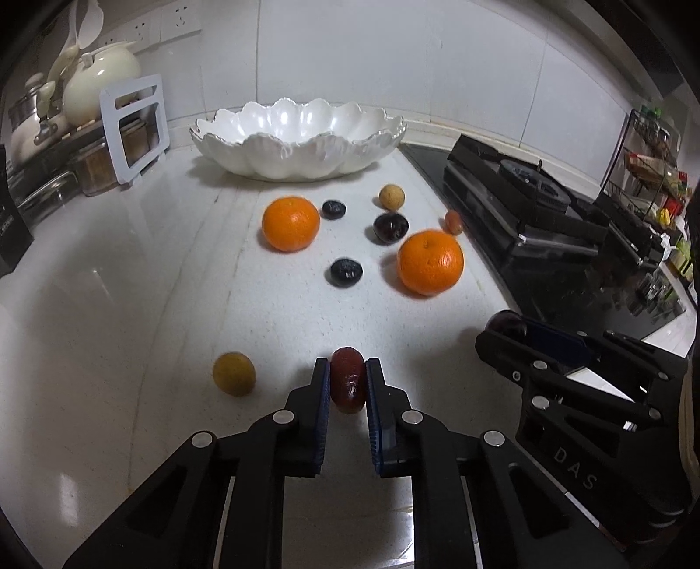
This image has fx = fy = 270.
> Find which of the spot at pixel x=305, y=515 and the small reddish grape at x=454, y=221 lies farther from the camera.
The more distant is the small reddish grape at x=454, y=221.
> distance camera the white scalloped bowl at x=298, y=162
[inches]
About 9.3 in from the camera.
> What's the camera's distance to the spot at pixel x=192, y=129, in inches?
I'd say 9.0 in.
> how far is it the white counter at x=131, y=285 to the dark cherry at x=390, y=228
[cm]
That's roughly 21.9 cm.
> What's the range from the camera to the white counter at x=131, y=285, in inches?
It's roughly 6.6 in from the lens.
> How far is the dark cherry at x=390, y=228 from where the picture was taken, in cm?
That's 20.7 cm.
